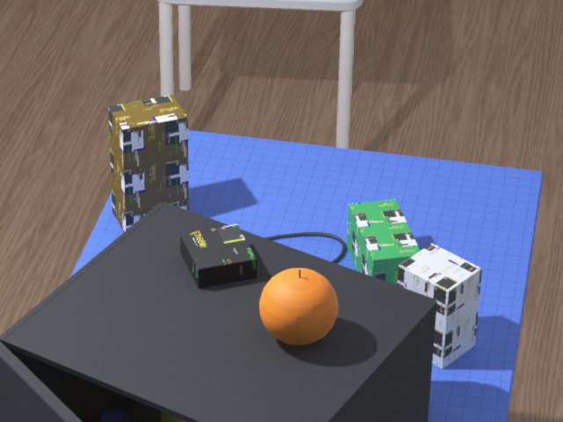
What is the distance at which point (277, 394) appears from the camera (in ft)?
6.59

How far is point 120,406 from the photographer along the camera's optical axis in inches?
91.43

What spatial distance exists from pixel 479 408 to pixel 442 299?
14.0 cm

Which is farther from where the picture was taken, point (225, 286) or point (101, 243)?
point (101, 243)

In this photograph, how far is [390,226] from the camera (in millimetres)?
2538

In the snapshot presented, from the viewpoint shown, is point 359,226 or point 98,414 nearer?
point 98,414

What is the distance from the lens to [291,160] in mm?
2799

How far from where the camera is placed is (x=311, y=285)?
6.696 feet

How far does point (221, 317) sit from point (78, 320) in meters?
0.15

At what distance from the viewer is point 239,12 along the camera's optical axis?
4.89 meters

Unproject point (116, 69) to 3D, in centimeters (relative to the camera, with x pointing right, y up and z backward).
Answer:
(-39.6, 33.9, -464.1)

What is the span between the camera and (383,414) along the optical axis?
2.11 metres

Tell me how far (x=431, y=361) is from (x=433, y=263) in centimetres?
22.1

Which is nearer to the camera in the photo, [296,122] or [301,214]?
[301,214]

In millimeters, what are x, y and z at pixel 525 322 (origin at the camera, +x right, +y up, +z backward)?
(485, -221, -3838)

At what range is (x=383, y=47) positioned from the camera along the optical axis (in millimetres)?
4753

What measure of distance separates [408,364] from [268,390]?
19.3cm
